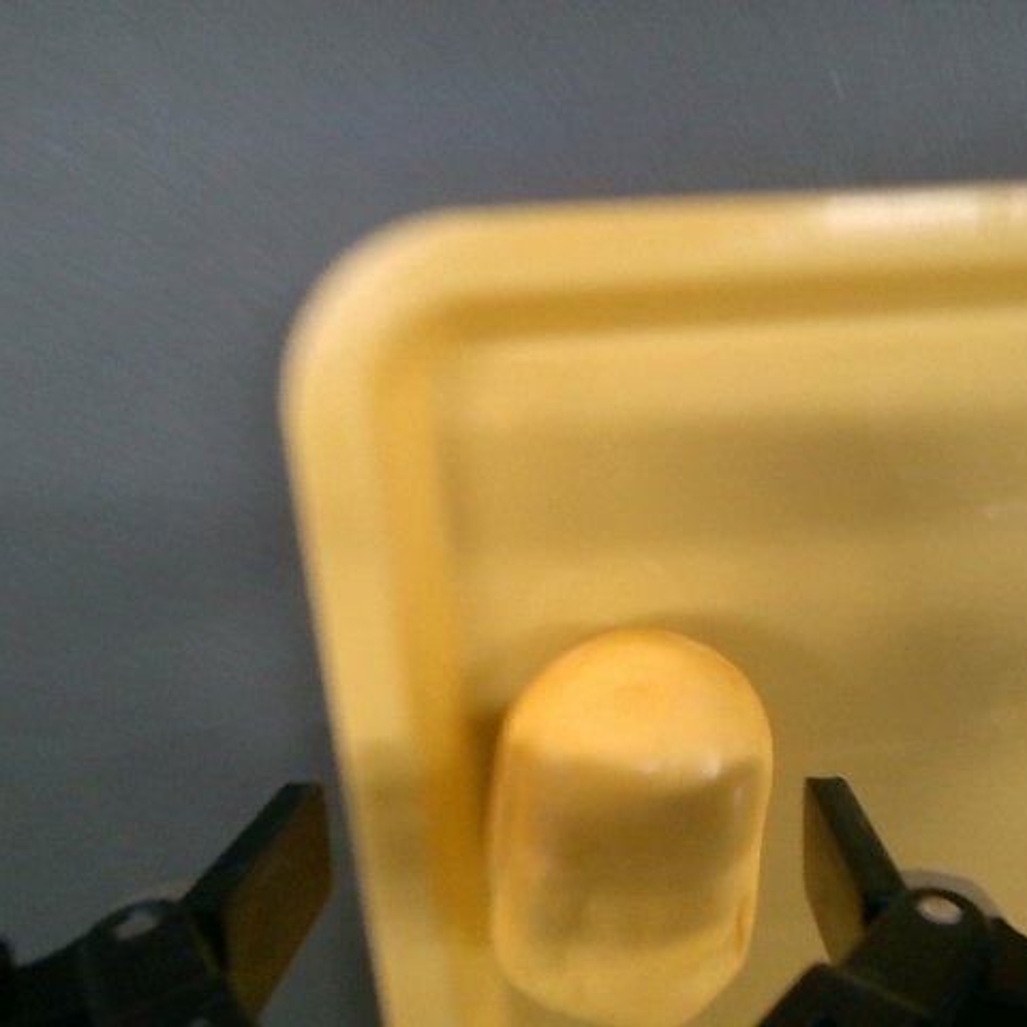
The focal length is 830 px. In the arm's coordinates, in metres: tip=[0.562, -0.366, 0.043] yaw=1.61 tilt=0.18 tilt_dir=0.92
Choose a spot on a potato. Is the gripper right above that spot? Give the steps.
Potato: at (630, 835)
Where the gripper would land: (566, 821)
Offset right in the picture ≈ 0.013 m
Offset up in the picture ≈ -0.004 m
Picture right, in the arm's axes = (cos(yaw), sin(yaw)) = (cos(1.61), sin(1.61)) = (-0.039, 0.999)
Picture up, in the arm's axes = (-sin(yaw), cos(yaw)) = (-0.999, -0.039)
Move = offset right × picture right + offset up × picture up = 0.013 × (-0.039, 0.999) + (-0.004) × (-0.999, -0.039) = (0.003, 0.013) m
Target = tip + move = (0.562, -0.366) + (0.003, 0.013) = (0.565, -0.353) m
Distance to move = √(0.003² + 0.013²) = 0.013 m
Lined up (within 0.02 m)? 0.013 < 0.02, so yes
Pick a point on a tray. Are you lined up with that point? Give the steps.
Tray: at (893, 493)
Where the gripper would land: (566, 821)
Offset right in the picture ≈ 0.087 m
Offset up in the picture ≈ 0.058 m
Picture right, in the arm's axes = (cos(yaw), sin(yaw)) = (cos(1.61), sin(1.61)) = (-0.039, 0.999)
Picture up, in the arm's axes = (-sin(yaw), cos(yaw)) = (-0.999, -0.039)
Move = offset right × picture right + offset up × picture up = 0.087 × (-0.039, 0.999) + 0.058 × (-0.999, -0.039) = (-0.061, 0.085) m
Target = tip + move = (0.562, -0.366) + (-0.061, 0.085) = (0.501, -0.281) m
Distance to move = √((-0.061)² + 0.085²) = 0.105 m
Lined up (within 0.02 m)? 0.105 ≥ 0.02, so no
